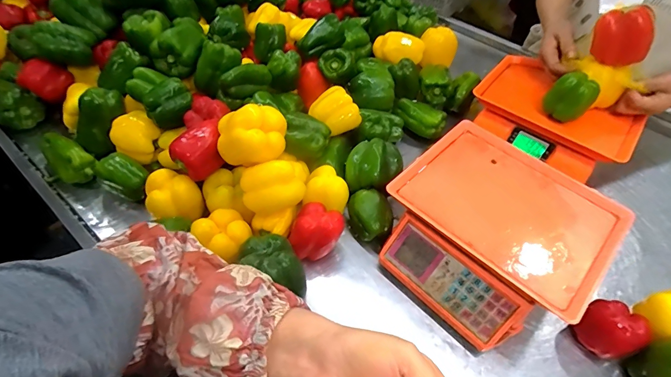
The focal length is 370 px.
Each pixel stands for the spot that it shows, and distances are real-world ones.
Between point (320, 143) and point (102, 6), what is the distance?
1.840 ft

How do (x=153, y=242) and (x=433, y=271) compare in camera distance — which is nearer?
(x=153, y=242)

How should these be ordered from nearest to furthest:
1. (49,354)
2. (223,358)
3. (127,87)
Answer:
1. (49,354)
2. (223,358)
3. (127,87)

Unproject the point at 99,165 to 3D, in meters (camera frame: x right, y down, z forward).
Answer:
(-0.419, -0.042, 0.659)

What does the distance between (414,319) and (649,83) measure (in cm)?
58.0

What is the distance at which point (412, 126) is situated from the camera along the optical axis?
2.635 feet

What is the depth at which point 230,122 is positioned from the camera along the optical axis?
0.560 metres

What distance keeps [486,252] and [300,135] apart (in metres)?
0.342

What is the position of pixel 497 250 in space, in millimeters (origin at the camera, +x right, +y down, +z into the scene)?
(228, 88, 522)

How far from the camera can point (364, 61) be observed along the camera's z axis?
2.999ft

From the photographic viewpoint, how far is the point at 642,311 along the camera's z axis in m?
0.540

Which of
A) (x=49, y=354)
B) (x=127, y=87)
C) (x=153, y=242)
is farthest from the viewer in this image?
(x=127, y=87)

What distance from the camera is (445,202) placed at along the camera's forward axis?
0.572m

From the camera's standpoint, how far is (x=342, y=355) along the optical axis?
0.243 m

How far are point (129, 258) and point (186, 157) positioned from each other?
28.5cm

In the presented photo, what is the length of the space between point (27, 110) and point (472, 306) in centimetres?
91.5

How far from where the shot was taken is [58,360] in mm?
185

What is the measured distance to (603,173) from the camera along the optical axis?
87.8 centimetres

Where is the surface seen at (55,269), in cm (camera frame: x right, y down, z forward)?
(-18.1, 5.3, 24.0)

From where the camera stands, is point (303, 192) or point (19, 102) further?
point (19, 102)

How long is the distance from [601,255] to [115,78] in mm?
885

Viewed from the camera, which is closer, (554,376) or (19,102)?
(554,376)

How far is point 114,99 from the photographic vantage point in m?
0.700
